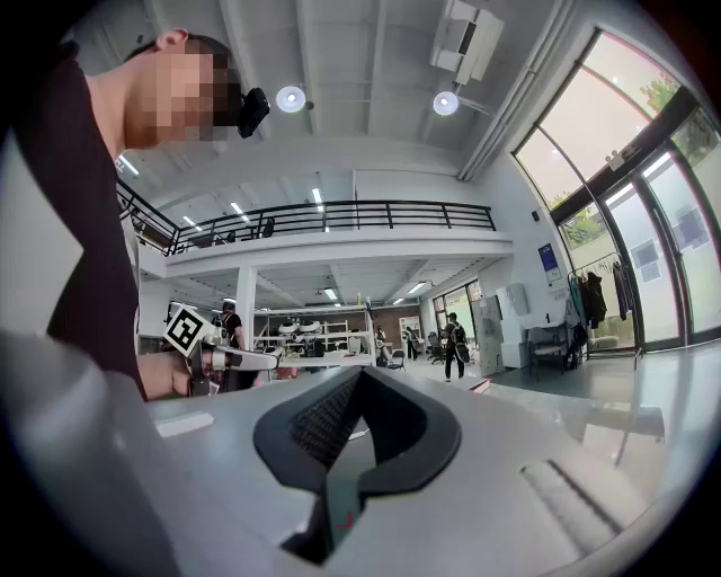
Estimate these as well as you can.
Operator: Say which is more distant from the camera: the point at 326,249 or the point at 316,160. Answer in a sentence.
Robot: It would be the point at 316,160.
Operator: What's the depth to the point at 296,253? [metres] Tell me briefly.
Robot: About 2.7 metres from the camera.
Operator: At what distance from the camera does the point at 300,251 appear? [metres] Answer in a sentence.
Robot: It's roughly 2.7 metres from the lens.
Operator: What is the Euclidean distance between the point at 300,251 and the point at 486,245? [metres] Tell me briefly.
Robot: Looks like 3.6 metres.
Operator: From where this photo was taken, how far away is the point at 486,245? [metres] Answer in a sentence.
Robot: It's 2.9 metres away.
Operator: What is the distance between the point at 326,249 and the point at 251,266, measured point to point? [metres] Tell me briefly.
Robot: Around 1.4 metres, point to point.
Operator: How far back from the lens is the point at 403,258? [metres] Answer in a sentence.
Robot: It's about 2.9 metres away.
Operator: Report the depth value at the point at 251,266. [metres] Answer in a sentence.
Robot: That's 2.6 metres.
